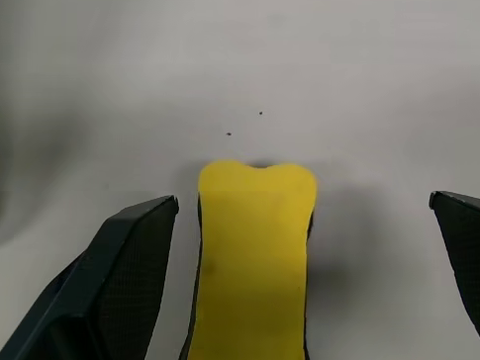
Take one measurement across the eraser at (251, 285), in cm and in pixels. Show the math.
Real span ~ 2.8 cm
Edges: (198, 283), (305, 289)
Span in pixels = sqrt((305 - 198)**2 + (289 - 283)**2) = 107 px
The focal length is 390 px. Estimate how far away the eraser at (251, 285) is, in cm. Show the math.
Depth = focal length * real span / span in pixels = 390 * 2.8 / 107 = 10.2 cm
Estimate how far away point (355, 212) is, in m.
0.122
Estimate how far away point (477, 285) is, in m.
0.082
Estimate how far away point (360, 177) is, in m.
0.127
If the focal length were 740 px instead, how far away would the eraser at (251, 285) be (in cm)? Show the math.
Depth = focal length * real span / span in pixels = 740 * 2.8 / 107 = 19.4 cm
